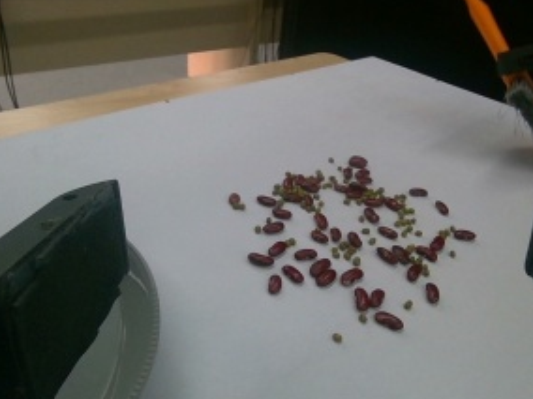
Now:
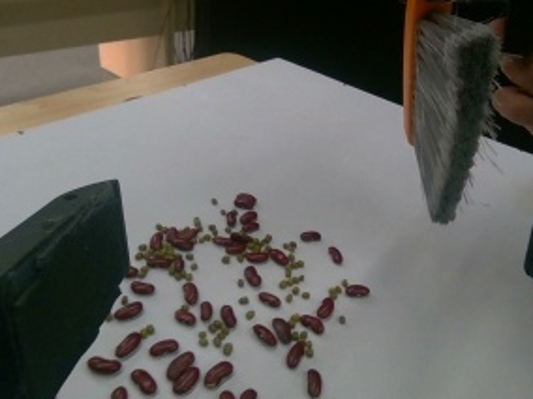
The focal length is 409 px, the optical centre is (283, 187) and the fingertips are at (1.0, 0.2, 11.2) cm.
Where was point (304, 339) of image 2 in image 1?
[421, 263]
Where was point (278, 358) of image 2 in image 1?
[399, 273]
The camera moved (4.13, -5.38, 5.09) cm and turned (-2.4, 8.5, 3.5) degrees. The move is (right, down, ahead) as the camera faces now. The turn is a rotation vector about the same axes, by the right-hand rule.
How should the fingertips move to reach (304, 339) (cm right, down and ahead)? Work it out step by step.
Match in image 1: (421, 263)
Lens distortion: small
With the camera's turn undone = (421, 263) rotated by (2.4, -8.5, -3.5) degrees = (359, 236)
Shift in y = 236 − 339 = -103 px
Pixels from centre = 236 − 187 = 49 px
Depth = (focal length × move down − pixels from centre × move ahead) ÷ shift = (409 × (-5.38) − 49 × 5.09) ÷ (-103) = (-2200.42 − 249.41) ÷ (-103) = -2449.83 ÷ (-103) = 23.8 cm
Right of the camera = (x − centre x) × depth ÷ focal length = (304 − 283) × 23.8 ÷ 409 = 1.2 cm
Down from the camera = (y − centre y) × depth ÷ focal length = (339 − 187) × 23.8 ÷ 409 = 8.8 cm
From the fingertips = (right, down, depth) − fingertips = (1.2, 8.8, 23.8) − (1.0, 0.2, 11.2) = (0.2, 8.6, 12.6) cm
Between the fingers? no
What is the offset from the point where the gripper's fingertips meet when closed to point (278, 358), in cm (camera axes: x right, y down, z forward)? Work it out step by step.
Match in image 1: (399, 273)
Lens distortion: small
With the camera's turn undone = (399, 273) rotated by (2.4, -8.5, -3.5) degrees = (339, 248)
Shift in y = 248 − 358 = -110 px
Pixels from centre = 248 − 187 = 61 px
Depth = (focal length × move down − pixels from centre × move ahead) ÷ shift = (409 × (-5.38) − 61 × 5.09) ÷ (-110) = (-2200.42 − 310.49) ÷ (-110) = -2510.91 ÷ (-110) = 22.8 cm
Right of the camera = (x − centre x) × depth ÷ focal length = (278 − 283) × 22.8 ÷ 409 = -0.3 cm
Down from the camera = (y − centre y) × depth ÷ focal length = (358 − 187) × 22.8 ÷ 409 = 9.5 cm
From the fingertips = (right, down, depth) − fingertips = (-0.3, 9.5, 22.8) − (1.0, 0.2, 11.2) = (-1.3, 9.3, 11.6) cm
Between the fingers? no
